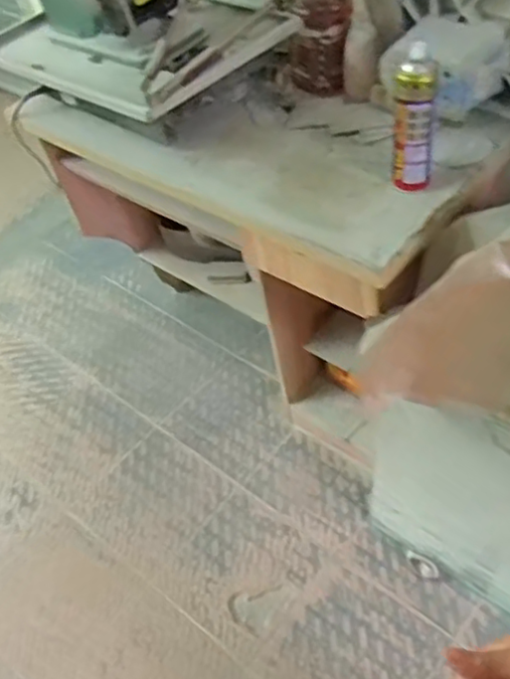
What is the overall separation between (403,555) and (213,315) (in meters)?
0.956

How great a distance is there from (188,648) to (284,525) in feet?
1.094

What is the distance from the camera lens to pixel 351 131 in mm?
1213

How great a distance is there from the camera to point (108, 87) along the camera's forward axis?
1.263 meters

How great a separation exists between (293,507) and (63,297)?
1.059 meters

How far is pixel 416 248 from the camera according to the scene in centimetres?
98.2

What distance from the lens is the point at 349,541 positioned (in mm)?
1436

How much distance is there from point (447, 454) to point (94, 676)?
86.1 centimetres

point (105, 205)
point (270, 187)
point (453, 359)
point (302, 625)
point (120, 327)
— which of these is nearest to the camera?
point (453, 359)

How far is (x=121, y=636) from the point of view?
138.5cm

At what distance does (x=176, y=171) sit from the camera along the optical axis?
1.183 m

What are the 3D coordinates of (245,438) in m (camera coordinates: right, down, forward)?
(-0.024, 0.256, 1.662)

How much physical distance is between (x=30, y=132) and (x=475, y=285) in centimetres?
103.6

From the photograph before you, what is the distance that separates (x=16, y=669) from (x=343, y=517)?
2.533 feet

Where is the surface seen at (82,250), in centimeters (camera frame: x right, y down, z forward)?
(-57.8, -29.5, 230.8)

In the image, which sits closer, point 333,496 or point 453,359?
point 453,359

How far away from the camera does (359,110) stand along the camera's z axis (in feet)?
4.090

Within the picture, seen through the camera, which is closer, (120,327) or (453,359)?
(453,359)

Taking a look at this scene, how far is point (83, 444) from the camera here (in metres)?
1.745

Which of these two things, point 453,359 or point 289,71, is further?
point 289,71

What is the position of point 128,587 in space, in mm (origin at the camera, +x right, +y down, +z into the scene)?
(-284, 561, 1464)

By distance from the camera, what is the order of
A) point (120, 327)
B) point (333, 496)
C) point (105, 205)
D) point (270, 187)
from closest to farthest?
1. point (270, 187)
2. point (333, 496)
3. point (105, 205)
4. point (120, 327)

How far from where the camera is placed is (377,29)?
1.233 meters
